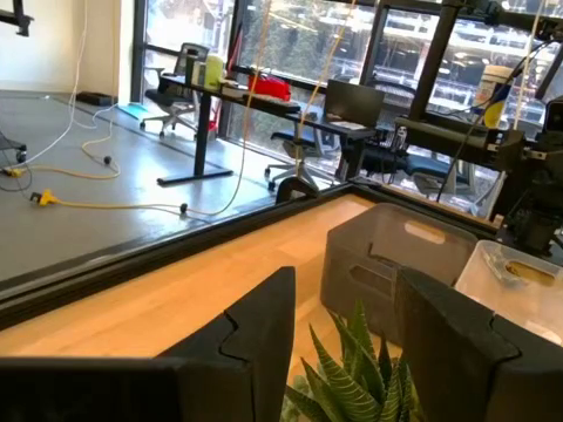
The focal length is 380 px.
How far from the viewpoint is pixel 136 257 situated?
42.9 cm

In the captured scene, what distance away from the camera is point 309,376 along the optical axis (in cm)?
21.3

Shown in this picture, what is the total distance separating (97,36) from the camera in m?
4.733

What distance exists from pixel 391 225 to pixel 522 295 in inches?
7.51

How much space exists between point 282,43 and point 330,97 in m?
1.652

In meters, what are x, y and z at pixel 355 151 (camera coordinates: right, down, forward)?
(0.512, -0.404, 2.574)

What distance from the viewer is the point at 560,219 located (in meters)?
0.616

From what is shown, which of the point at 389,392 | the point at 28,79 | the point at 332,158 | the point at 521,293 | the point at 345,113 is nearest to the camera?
the point at 389,392

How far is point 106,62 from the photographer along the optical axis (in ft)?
15.786

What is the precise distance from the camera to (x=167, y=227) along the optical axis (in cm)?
252.4

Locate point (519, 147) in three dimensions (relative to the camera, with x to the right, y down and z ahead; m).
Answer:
(0.335, -0.090, 0.515)

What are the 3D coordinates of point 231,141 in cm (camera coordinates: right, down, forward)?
(-52.5, -74.5, 409.9)

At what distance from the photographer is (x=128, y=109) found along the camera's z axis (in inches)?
190.64

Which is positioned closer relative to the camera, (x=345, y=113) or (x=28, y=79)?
(x=345, y=113)

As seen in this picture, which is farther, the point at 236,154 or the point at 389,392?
the point at 236,154

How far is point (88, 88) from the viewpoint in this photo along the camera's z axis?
4.994m

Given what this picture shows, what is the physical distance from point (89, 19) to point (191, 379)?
18.662 ft

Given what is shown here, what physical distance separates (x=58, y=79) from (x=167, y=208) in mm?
3112

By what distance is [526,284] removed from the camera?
453 mm

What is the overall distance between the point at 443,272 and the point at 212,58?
7.991 feet

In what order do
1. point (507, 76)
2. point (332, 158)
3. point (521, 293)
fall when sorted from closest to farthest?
1. point (521, 293)
2. point (507, 76)
3. point (332, 158)

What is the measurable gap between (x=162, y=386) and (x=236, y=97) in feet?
8.471

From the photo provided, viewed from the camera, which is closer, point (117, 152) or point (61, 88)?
point (117, 152)
